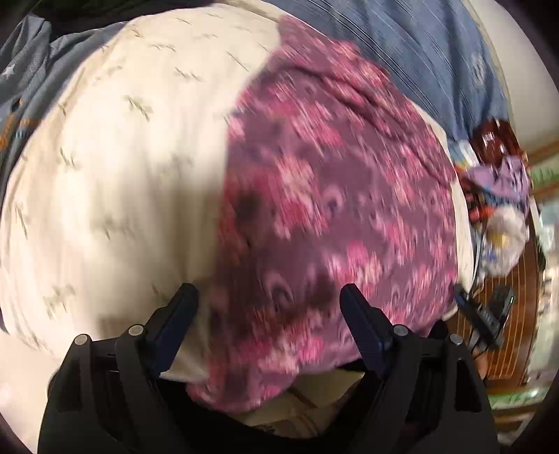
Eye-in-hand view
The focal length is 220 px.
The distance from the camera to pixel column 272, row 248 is 4.9 in.
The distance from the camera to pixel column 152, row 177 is 4.4 in.
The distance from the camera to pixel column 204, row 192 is 4.9 in.
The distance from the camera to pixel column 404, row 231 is 7.5 in.
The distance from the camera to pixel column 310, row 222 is 5.4 in.
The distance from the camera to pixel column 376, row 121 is 8.2 in.
